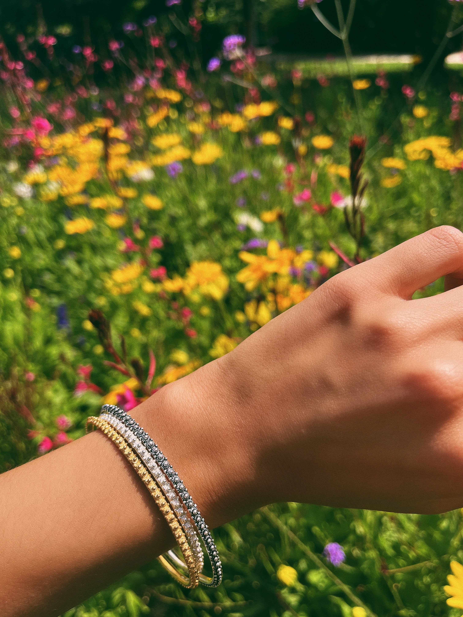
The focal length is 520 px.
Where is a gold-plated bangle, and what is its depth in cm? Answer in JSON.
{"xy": [159, 502], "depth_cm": 15.8}
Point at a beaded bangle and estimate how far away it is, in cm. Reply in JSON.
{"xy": [179, 491], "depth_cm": 16.0}
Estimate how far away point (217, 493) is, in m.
0.16
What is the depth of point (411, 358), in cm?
14.4
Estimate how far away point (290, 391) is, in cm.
15.3
